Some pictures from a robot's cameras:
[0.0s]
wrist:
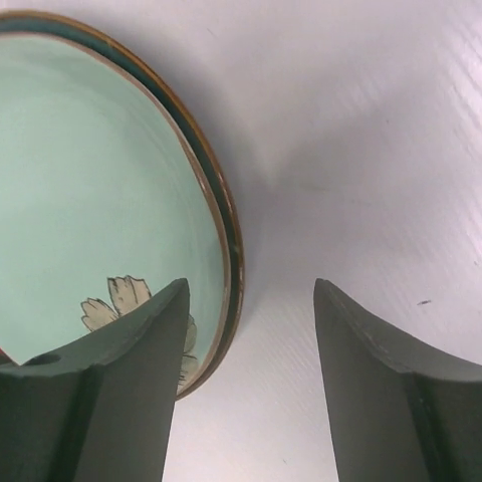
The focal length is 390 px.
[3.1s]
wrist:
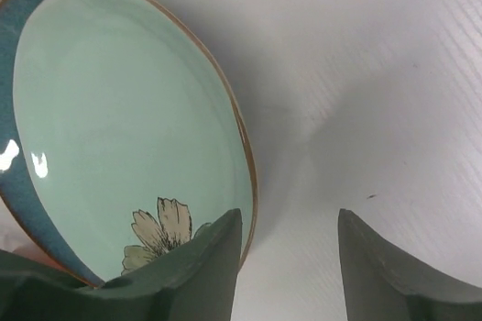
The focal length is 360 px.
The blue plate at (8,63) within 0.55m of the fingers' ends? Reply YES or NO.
YES

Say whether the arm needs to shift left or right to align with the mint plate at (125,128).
left

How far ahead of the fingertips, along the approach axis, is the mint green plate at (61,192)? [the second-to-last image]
roughly 0.072m

